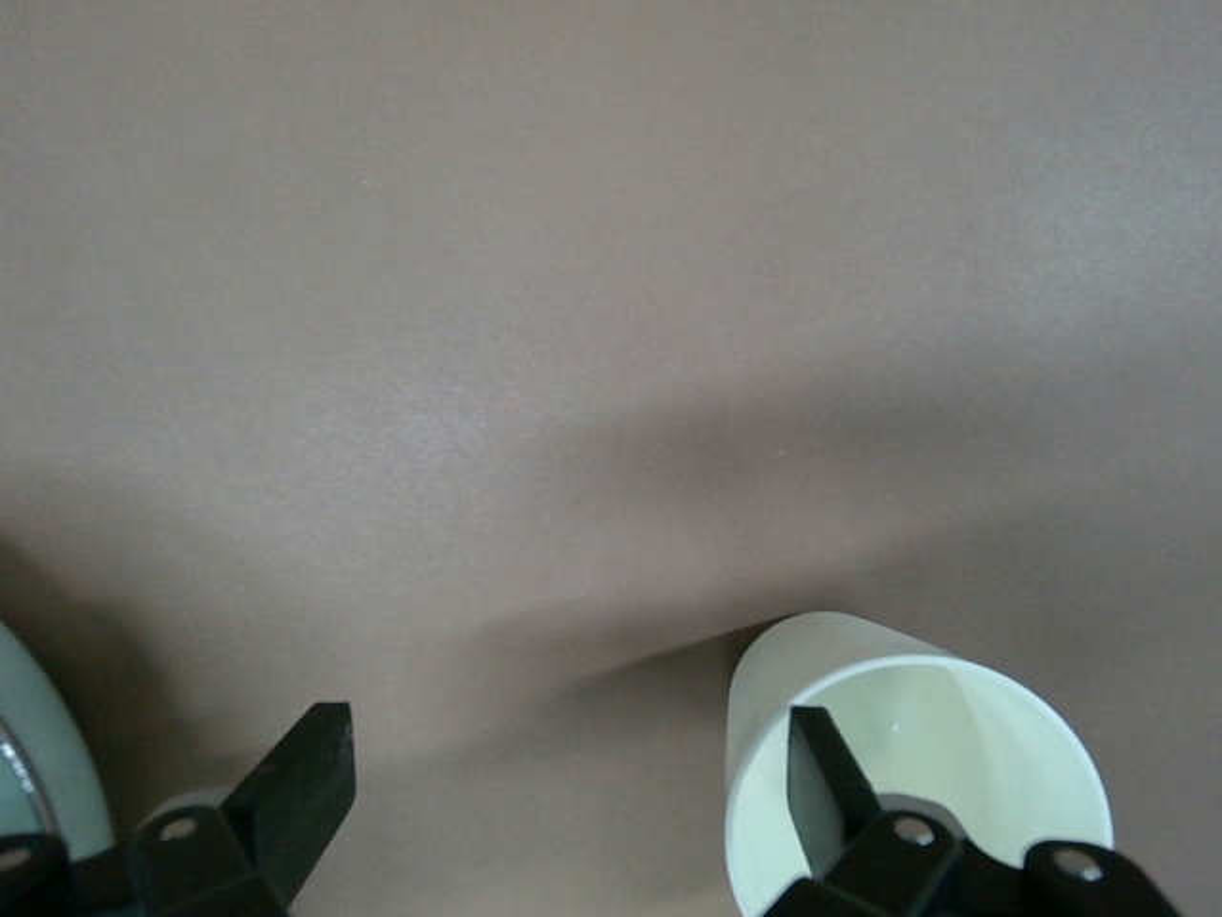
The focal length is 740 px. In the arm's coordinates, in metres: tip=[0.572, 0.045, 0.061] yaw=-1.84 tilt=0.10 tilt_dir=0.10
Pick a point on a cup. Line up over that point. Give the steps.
Cup: pixel (898, 705)
Spot straight below the gripper: (592, 665)
Error right in the image: about 0.094 m
Error up in the image: about -0.013 m
Image right, in the arm's axes = (cos(yaw), sin(yaw)) = (cos(-1.84), sin(-1.84)) = (-0.266, -0.964)
Image up, in the arm's axes = (-sin(yaw), cos(yaw)) = (0.964, -0.266)
Move = error right * image right + error up * image up = 0.094 * (-0.266, -0.964) + (-0.013) * (0.964, -0.266) = (-0.038, -0.087) m
Target = tip + move = (0.572, 0.045) + (-0.038, -0.087) = (0.534, -0.042) m
Distance to move = sqrt((-0.038)^2 + (-0.087)^2) = 0.095 m
Already lined up (within 0.02 m)? 0.095 >= 0.02, so no
